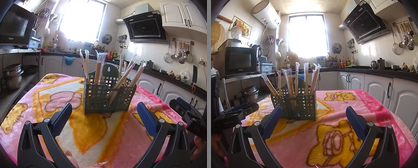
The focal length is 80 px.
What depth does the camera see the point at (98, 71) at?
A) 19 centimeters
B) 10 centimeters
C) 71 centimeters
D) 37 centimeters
A) 19 centimeters
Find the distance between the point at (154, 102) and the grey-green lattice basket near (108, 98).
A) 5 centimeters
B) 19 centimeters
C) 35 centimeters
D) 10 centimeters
C) 35 centimeters
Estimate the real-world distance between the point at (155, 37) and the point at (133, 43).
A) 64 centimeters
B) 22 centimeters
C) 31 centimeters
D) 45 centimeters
A) 64 centimeters
